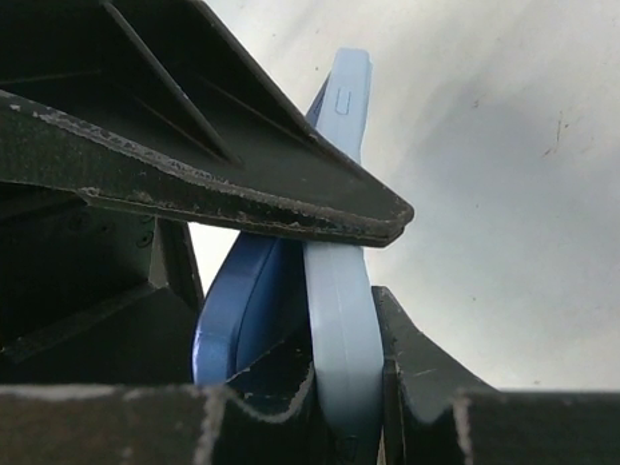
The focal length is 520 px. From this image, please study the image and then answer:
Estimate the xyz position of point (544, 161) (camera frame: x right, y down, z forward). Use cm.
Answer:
(8.6, -2.6, 18.5)

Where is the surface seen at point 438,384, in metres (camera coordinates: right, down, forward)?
(0.020, 0.023, 0.078)

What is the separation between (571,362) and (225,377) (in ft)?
0.422

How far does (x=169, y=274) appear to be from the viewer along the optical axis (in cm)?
40.7

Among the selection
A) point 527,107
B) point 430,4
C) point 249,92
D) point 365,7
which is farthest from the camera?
point 365,7

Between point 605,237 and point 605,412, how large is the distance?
6.14 inches

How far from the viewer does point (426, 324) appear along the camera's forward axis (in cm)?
21.9

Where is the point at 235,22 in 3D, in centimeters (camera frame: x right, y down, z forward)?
(-5.1, -14.7, 37.1)

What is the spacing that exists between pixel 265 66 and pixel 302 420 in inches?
11.91

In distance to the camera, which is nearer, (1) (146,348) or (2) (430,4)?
(1) (146,348)

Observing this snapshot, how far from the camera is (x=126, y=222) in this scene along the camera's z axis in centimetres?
17.0

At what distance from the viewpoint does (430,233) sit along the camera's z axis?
8.74 inches

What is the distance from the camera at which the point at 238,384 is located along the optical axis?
8.2cm

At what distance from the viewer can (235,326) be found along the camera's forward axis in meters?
0.100

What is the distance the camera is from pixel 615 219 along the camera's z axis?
16.3cm

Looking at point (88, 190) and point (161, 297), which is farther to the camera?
point (161, 297)

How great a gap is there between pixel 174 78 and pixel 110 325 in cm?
7.8

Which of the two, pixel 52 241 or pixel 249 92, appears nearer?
pixel 249 92

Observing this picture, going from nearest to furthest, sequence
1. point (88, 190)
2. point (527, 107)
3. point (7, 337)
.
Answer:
point (88, 190) → point (7, 337) → point (527, 107)

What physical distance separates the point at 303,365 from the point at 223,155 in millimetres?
43

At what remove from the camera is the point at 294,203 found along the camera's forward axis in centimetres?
9.9

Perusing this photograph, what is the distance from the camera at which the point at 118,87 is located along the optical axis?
0.112 metres

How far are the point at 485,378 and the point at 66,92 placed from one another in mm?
167
